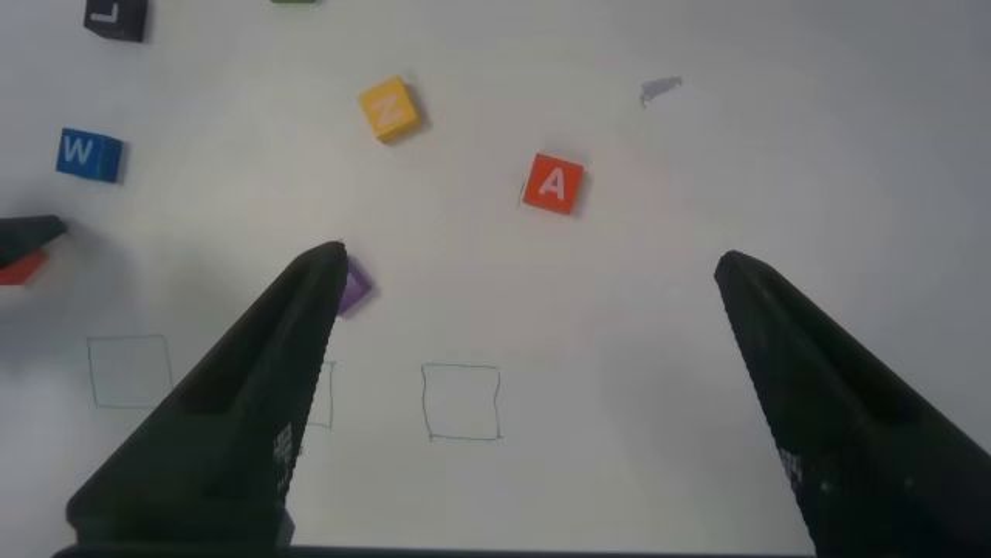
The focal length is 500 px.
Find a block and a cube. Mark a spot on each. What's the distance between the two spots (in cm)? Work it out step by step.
Block: pixel (387, 101), depth ~ 30.9 cm
Cube: pixel (555, 175), depth ~ 30.3 cm
Offset across the image ~ 11.3 cm
Depth offset = 30.9 - 30.3 = 0.6 cm
Straight-line distance = sqrt(offset across the image**2 + depth offset**2) = sqrt(11.3**2 + 0.6**2) = 11.3 cm
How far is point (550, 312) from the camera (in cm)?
32.1
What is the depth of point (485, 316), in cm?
32.4
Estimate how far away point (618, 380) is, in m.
0.318
